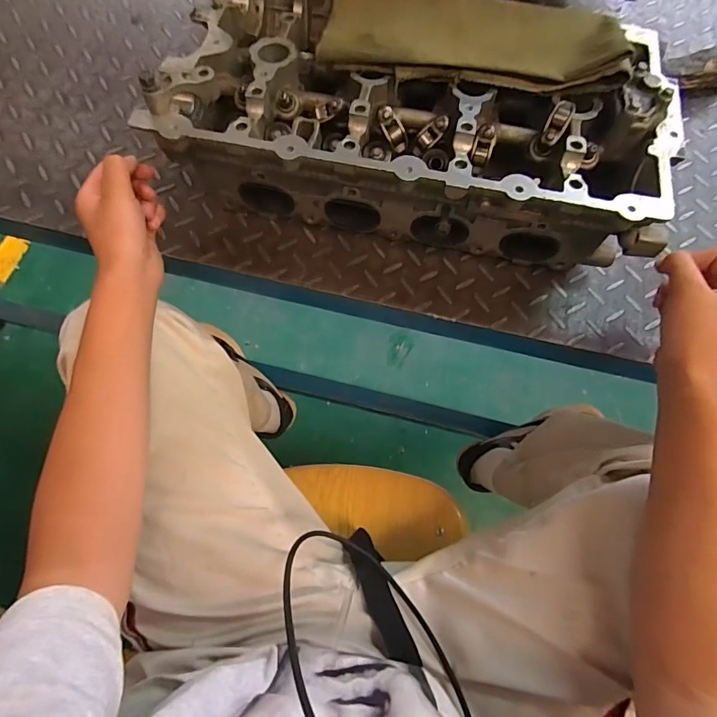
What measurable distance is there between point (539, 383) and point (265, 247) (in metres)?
0.93

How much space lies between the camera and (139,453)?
14.49 inches

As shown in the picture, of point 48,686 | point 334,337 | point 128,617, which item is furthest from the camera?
point 334,337

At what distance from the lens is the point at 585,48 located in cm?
38.1

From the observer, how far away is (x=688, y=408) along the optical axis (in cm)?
34.2

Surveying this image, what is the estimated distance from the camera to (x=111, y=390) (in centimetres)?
35.8

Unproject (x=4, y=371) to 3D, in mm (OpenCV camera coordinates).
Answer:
(-937, 32, 1153)

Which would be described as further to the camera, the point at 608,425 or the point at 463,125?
the point at 608,425

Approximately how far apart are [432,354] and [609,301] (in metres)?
0.71

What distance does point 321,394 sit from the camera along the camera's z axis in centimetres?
85.8

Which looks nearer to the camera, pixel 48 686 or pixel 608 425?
pixel 48 686

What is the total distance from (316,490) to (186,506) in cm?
24.7

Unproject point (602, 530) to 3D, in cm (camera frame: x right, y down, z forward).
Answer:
(22.7, 16.0, 40.5)

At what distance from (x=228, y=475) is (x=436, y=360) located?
802 millimetres

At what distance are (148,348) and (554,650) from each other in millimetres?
449

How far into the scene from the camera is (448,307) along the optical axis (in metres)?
0.45

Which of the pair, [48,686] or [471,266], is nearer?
[48,686]

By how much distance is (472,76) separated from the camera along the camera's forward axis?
37.6cm

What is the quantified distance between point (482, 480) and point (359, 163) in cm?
58.3

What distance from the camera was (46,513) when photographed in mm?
325

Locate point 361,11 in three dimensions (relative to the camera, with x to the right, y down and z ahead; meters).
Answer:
(0.003, -0.339, 0.416)

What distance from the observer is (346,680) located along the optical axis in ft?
1.12

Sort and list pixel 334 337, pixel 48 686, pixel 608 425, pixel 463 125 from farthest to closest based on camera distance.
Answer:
pixel 334 337, pixel 608 425, pixel 463 125, pixel 48 686
